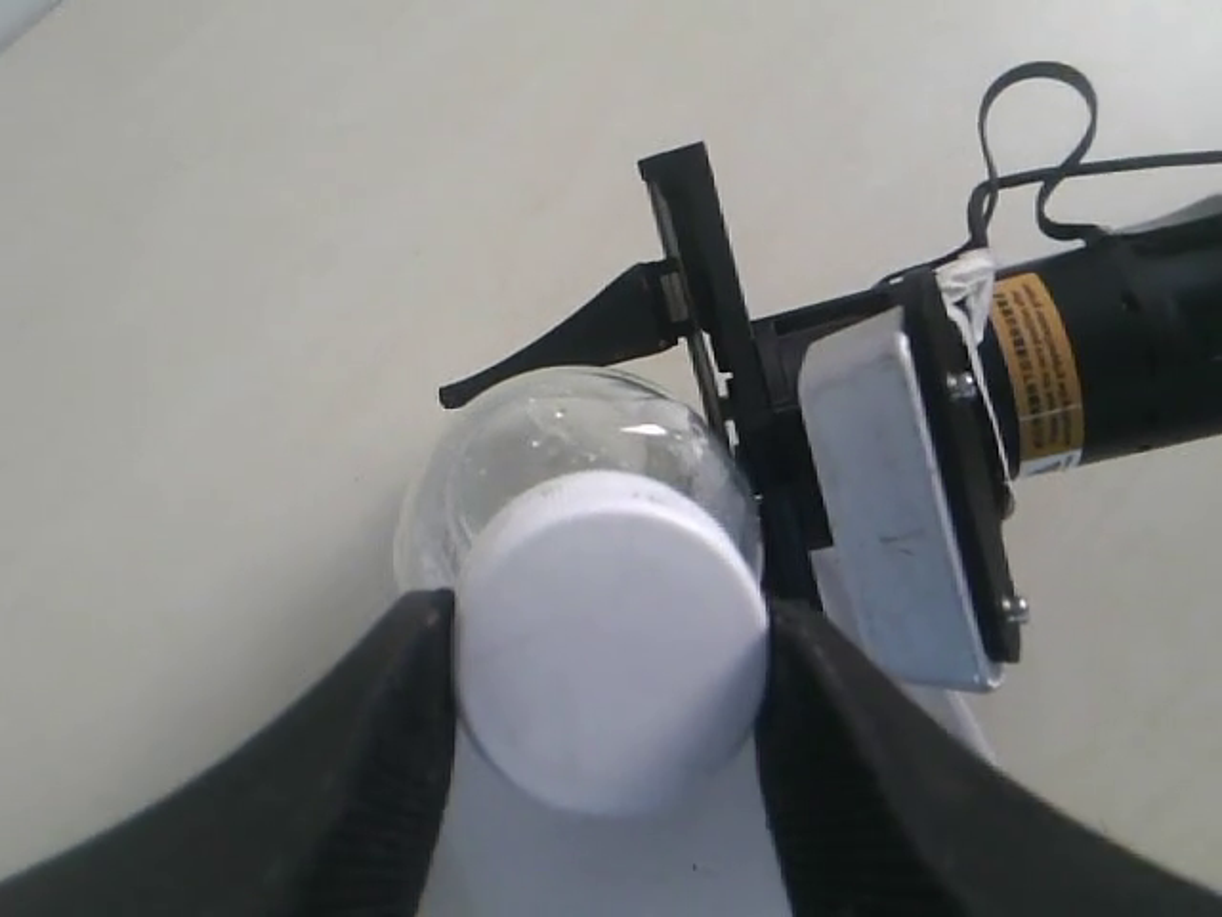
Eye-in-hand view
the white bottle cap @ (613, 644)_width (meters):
0.034
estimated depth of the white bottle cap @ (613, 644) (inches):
3.9
